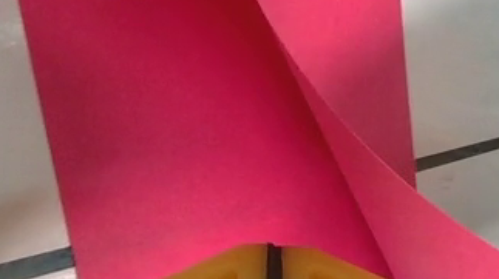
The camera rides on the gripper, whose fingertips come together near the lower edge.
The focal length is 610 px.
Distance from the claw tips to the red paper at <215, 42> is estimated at 4.9 centimeters.
